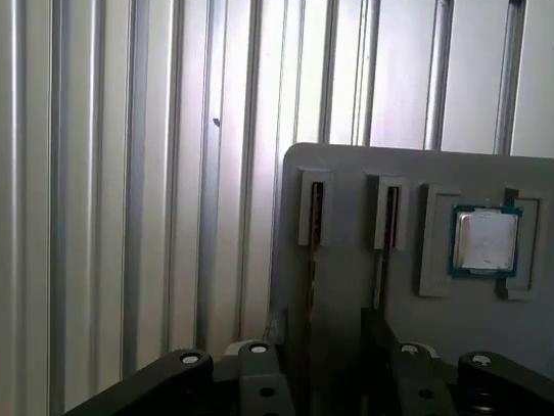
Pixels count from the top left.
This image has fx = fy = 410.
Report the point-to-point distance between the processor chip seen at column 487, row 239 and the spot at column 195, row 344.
around 16.6cm

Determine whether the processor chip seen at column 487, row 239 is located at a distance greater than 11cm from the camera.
yes

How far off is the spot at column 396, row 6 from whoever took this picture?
around 21.0cm

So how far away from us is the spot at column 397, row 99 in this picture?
around 21.4cm

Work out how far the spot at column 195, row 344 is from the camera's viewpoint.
around 22.8cm

